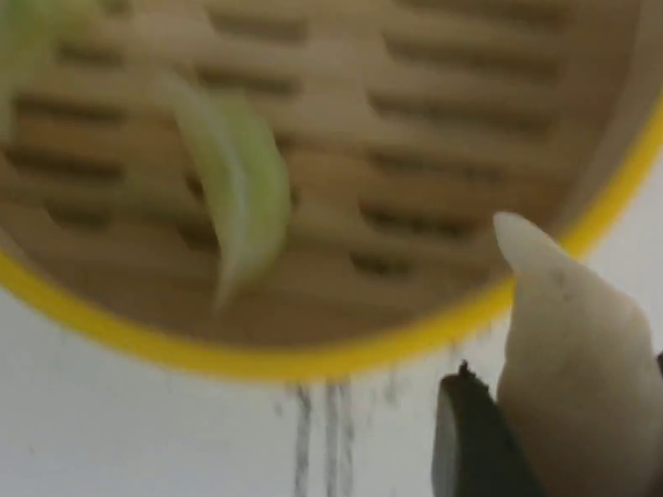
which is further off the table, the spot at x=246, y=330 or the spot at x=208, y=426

The spot at x=246, y=330

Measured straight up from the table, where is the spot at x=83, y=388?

~0 mm

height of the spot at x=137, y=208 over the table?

~32 mm

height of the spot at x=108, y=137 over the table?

~32 mm

